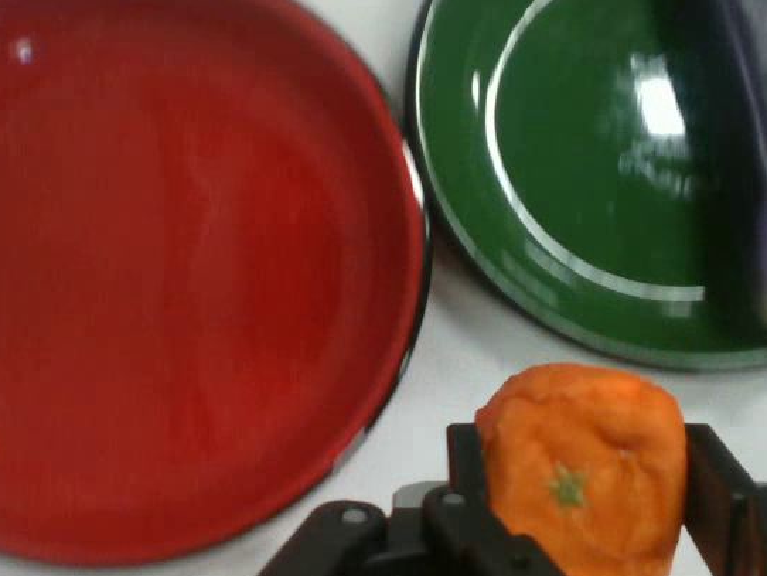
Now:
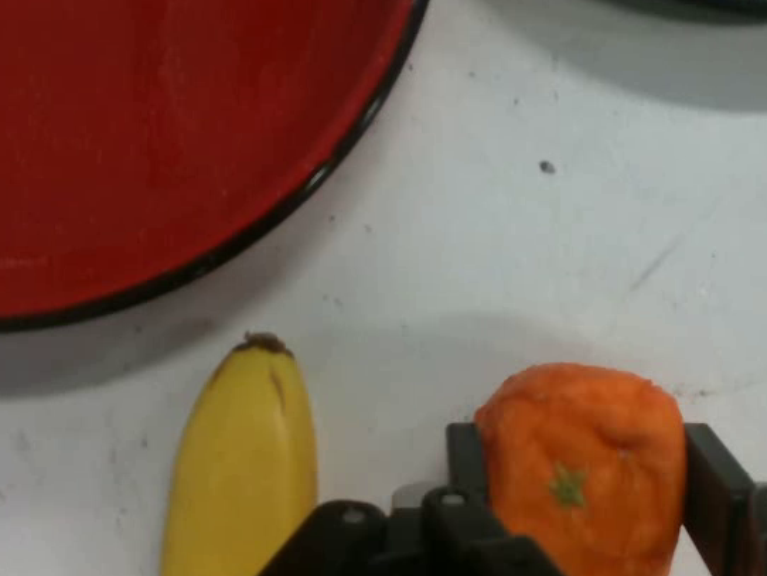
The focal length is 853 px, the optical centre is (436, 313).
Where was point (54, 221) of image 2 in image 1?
[142, 476]
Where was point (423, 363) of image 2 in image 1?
out of view
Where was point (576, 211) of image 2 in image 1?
hidden
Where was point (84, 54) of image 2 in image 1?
[167, 347]
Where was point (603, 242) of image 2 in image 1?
hidden
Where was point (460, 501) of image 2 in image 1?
on the gripper
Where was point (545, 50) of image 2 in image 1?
[506, 356]
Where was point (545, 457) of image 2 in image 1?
moved
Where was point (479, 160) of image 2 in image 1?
hidden
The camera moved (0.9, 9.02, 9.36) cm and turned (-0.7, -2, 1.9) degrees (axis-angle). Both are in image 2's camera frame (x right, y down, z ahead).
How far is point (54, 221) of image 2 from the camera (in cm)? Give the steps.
Match in image 1: (142, 476)
Lens distortion: small
Without the rotation = (142, 476) rotated by (0.7, 2, -1.9) degrees = (181, 472)
Parallax in y = 472 - 221 = 251 px
Pixels from centre = 472 - 313 = 159 px
Depth = (focal length × move down - pixels from centre × move ahead) / parallax = (853 × 9.02 - 159 × 9.36) / 251 = (7694.06 - 1488.24) / 251 = 6205.82 / 251 = 24.7 cm
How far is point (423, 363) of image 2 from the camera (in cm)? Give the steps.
Match in image 1: out of view, so can't triangulate
Estimated depth ≈ 24.4 cm
